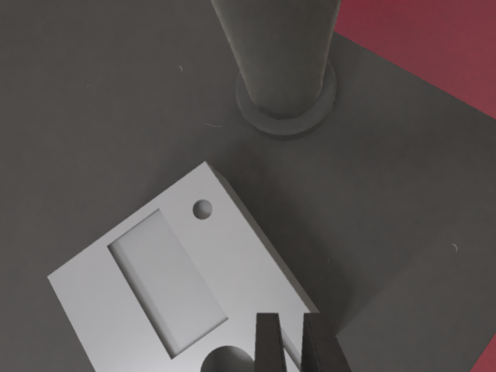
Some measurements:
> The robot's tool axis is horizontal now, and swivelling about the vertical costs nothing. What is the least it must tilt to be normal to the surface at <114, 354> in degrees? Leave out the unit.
90
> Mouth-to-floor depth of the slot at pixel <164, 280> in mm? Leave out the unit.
4
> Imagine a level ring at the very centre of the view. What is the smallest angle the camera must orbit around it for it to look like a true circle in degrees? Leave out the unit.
13
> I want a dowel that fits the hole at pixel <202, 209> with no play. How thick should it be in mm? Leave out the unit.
15
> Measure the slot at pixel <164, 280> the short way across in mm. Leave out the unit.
47
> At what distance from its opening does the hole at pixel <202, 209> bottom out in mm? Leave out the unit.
9
